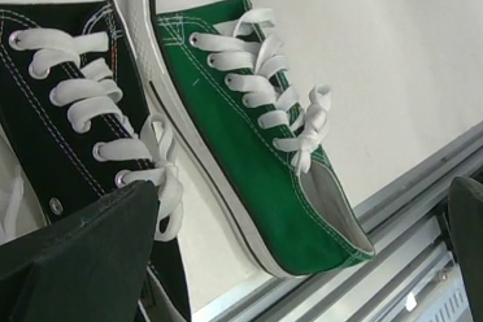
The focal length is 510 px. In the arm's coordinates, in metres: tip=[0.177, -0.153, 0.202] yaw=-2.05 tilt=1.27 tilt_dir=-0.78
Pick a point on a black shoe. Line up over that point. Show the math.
Black shoe: pixel (40, 40)
Going straight down, the gripper lands at: (72, 229)
Error right in the picture: about -0.044 m
Error up in the picture: about 0.082 m
Picture right, in the arm's axes = (cos(yaw), sin(yaw)) = (cos(-2.05), sin(-2.05)) = (-0.461, -0.887)
Picture up, in the arm's axes = (-sin(yaw), cos(yaw)) = (0.887, -0.461)
Move = error right * picture right + error up * picture up = -0.044 * (-0.461, -0.887) + 0.082 * (0.887, -0.461) = (0.093, 0.001) m
New position = tip + move = (0.177, -0.153) + (0.093, 0.001) = (0.270, -0.152) m
Distance to move = sqrt(0.093^2 + 0.001^2) = 0.093 m
Lined up to begin with (within 0.02 m)? 0.093 >= 0.02, so no
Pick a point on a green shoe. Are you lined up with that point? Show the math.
Green shoe: pixel (210, 64)
Going straight down, the gripper lands at: (72, 229)
Error right in the picture: about 0.060 m
Error up in the picture: about 0.104 m
Picture right, in the arm's axes = (cos(yaw), sin(yaw)) = (cos(-2.05), sin(-2.05)) = (-0.461, -0.887)
Picture up, in the arm's axes = (-sin(yaw), cos(yaw)) = (0.887, -0.461)
Move = error right * picture right + error up * picture up = 0.060 * (-0.461, -0.887) + 0.104 * (0.887, -0.461) = (0.065, -0.101) m
New position = tip + move = (0.177, -0.153) + (0.065, -0.101) = (0.242, -0.254) m
Distance to move = sqrt(0.065^2 + (-0.101)^2) = 0.120 m
Lined up (within 0.02 m)? 0.120 >= 0.02, so no
